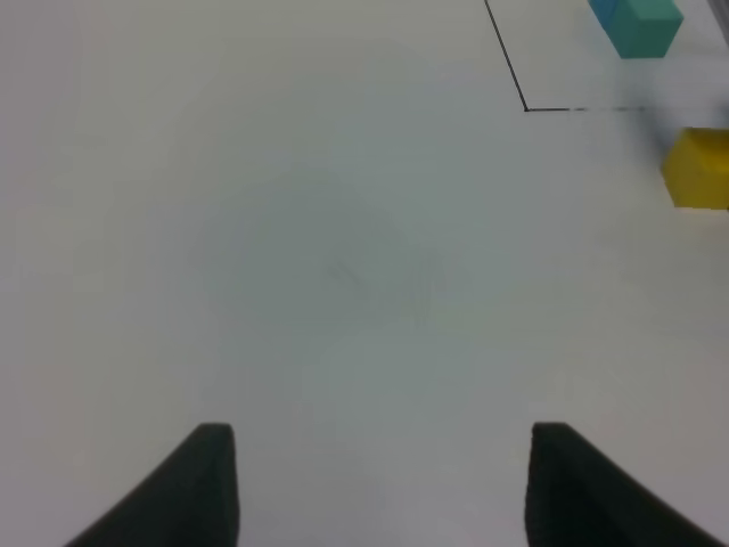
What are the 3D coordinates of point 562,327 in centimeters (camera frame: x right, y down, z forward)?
(11.6, 3.0, 41.9)

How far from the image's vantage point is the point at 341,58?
0.569 meters

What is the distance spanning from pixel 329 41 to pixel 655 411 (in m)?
0.387

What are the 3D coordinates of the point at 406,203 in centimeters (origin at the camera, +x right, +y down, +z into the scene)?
(2.4, -5.1, 47.4)

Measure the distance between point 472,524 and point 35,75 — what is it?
0.453 meters

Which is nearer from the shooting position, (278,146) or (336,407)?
(336,407)

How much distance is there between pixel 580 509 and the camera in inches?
3.86

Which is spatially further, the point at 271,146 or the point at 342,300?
the point at 271,146

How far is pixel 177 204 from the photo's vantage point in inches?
18.11

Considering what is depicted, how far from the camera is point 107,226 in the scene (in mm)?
445

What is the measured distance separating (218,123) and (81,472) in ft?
0.887

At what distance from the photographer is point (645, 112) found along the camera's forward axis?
0.550 metres

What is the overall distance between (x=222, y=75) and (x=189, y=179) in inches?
4.57

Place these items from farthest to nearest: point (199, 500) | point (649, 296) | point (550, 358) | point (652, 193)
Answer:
point (652, 193), point (649, 296), point (550, 358), point (199, 500)

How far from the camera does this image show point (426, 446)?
1.198 ft

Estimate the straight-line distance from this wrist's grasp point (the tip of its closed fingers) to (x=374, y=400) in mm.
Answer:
259

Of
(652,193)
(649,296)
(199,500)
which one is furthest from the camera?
(652,193)

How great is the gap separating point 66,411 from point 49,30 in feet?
1.166

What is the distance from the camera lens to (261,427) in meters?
0.365

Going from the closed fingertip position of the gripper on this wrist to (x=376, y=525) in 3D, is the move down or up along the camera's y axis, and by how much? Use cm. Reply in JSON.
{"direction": "down", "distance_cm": 9.0}

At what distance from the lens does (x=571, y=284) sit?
1.443ft

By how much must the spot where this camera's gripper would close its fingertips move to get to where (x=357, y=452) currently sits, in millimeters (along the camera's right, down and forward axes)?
(-11, 61, 237)

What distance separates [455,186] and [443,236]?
49 millimetres

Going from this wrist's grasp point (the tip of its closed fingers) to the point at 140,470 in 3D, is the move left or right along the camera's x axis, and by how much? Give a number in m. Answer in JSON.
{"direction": "left", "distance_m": 0.118}

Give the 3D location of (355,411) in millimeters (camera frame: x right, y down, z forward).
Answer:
(-8, 73, 375)

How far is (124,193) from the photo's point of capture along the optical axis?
463mm

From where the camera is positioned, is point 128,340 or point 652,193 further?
point 652,193
